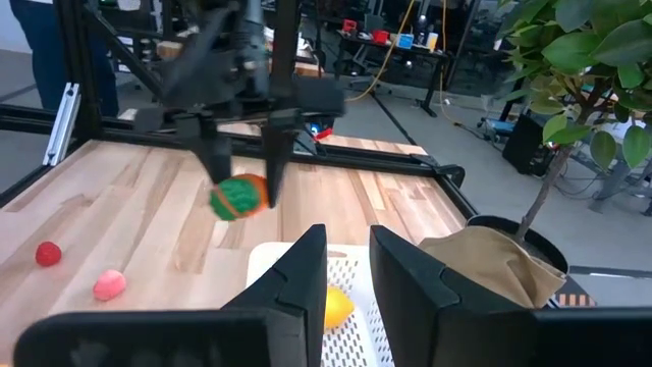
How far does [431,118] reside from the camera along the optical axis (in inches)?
179.55

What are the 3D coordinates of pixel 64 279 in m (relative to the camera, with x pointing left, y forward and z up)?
(0.284, 0.358, -0.105)

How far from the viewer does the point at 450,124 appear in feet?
14.713

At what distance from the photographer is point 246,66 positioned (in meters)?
0.238

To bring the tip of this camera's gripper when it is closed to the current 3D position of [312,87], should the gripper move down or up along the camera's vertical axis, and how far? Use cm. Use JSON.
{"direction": "up", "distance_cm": 9.5}

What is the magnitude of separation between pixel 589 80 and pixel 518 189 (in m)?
3.120

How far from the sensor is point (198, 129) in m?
0.277

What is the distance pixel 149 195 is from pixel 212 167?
287 mm

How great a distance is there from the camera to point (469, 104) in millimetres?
5319

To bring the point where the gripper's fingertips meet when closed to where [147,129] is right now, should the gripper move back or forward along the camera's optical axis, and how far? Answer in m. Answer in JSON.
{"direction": "forward", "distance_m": 0.175}

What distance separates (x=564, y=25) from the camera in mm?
236

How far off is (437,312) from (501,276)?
336mm

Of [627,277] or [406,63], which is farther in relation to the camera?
[406,63]

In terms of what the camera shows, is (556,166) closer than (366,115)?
Yes

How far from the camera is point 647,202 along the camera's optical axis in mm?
3270

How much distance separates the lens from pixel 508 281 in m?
0.345

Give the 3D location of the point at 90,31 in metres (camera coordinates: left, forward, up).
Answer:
(0.391, 0.546, 0.253)

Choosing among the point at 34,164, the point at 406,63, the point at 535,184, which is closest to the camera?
the point at 34,164

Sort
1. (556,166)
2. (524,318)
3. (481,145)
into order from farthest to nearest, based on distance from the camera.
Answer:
(481,145)
(556,166)
(524,318)

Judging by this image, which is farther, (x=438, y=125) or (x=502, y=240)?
(x=438, y=125)

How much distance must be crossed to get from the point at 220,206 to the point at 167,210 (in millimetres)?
283

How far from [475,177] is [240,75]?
3.169 m

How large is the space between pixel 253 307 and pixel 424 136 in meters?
3.986

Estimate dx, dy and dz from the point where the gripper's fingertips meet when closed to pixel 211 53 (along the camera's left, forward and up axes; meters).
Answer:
(0.088, 0.118, 0.108)

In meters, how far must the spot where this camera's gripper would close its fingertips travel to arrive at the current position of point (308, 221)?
0.428

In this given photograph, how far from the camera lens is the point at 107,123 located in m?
0.654

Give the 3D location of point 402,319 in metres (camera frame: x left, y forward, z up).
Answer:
(-0.019, 0.082, -0.034)
